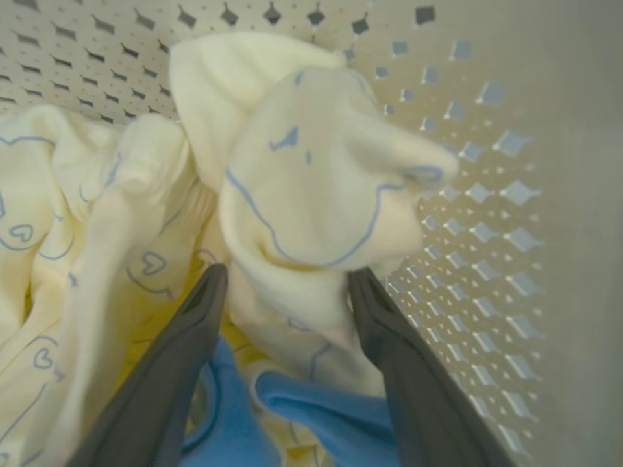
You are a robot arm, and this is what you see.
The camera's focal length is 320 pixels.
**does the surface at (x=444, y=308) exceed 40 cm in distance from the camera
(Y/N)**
N.

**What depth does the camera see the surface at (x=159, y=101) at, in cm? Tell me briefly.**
The surface at (x=159, y=101) appears at a camera distance of 13.7 cm.

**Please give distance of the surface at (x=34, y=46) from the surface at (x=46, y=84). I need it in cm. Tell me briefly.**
distance from the surface at (x=34, y=46) to the surface at (x=46, y=84) is roughly 2.4 cm

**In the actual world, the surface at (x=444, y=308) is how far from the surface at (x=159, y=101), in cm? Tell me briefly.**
As the crow flies, the surface at (x=444, y=308) to the surface at (x=159, y=101) is 20.6 cm.

